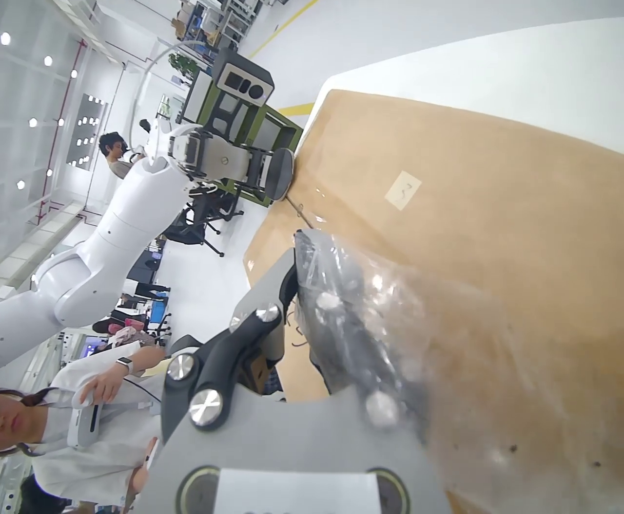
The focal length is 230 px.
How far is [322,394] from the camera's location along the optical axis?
16.9 centimetres

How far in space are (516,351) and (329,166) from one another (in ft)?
0.598

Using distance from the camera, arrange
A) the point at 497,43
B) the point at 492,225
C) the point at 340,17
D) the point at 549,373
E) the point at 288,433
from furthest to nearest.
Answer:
1. the point at 340,17
2. the point at 497,43
3. the point at 492,225
4. the point at 549,373
5. the point at 288,433

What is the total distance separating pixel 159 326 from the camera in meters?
3.696

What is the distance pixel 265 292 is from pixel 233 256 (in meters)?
2.370

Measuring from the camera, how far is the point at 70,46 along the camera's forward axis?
164.89 inches

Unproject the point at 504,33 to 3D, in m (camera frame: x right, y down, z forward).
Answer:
(0.251, -0.271, 0.253)

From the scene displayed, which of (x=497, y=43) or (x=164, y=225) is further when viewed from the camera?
(x=164, y=225)

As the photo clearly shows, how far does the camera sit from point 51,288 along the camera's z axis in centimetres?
33.0

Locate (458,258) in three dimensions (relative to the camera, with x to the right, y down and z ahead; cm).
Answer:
(7.4, 0.5, 10.9)

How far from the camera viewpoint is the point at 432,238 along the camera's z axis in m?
0.122

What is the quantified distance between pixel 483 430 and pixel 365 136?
188 mm

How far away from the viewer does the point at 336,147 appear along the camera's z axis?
208 millimetres

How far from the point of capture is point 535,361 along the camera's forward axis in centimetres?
7.9

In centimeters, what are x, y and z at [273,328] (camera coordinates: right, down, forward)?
(-1.2, 2.9, 8.4)

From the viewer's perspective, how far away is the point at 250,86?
259mm

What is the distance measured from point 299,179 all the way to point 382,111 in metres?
0.109

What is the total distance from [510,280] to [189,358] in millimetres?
125

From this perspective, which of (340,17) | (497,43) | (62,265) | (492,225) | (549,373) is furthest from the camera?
(340,17)

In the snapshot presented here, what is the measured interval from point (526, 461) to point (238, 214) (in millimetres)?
2608

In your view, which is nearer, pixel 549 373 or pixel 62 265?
pixel 549 373

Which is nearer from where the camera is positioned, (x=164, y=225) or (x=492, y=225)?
(x=492, y=225)

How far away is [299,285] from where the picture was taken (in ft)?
0.360
